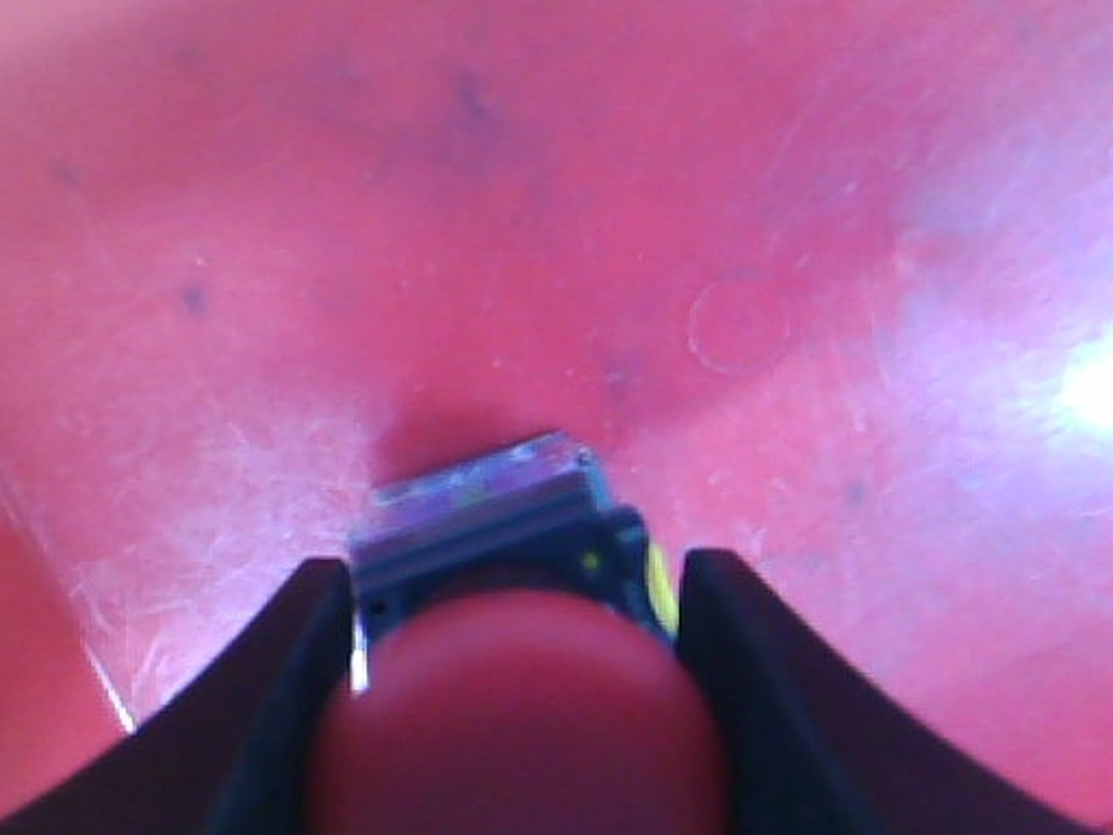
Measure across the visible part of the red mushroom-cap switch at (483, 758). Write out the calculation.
Physical size ≈ 3.7 cm
Opposite edges: (313, 758), (721, 758)
Size in pixels = 721 - 313 = 408 px
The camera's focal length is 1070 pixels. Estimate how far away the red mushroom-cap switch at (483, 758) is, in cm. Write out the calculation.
Distance from the camera = focal length * physical size / size in pixels = 1070 * 3.7 / 408 = 9.7 cm
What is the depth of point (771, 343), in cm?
17.6
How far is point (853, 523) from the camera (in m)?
0.182
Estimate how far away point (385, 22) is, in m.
0.165
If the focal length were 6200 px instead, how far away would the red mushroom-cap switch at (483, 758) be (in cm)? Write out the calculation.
Distance from the camera = focal length * physical size / size in pixels = 6200 * 3.7 / 408 = 56.2 cm
